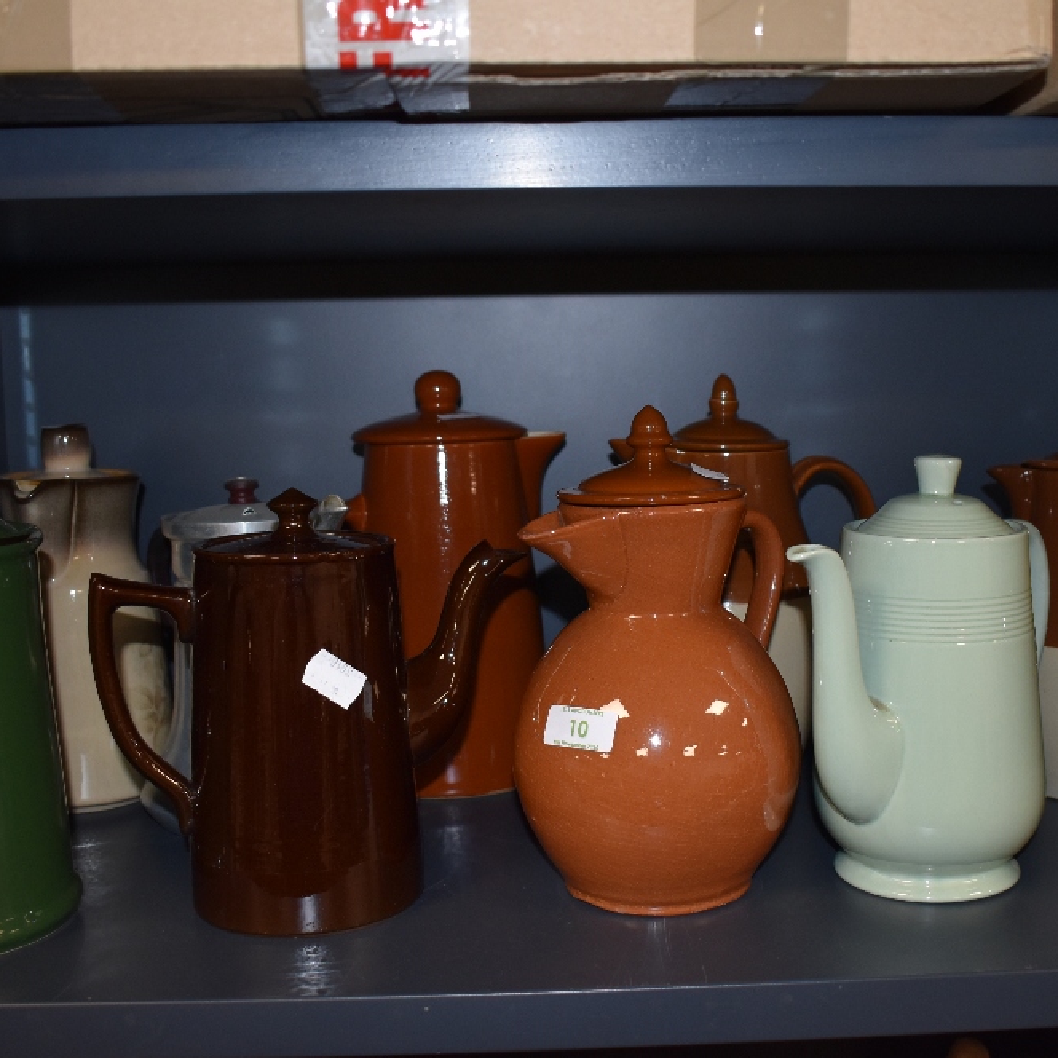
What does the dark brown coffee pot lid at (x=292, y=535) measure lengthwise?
95mm

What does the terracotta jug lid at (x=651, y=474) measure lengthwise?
91mm

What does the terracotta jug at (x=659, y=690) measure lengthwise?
248mm

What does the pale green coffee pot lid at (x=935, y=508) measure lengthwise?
78mm

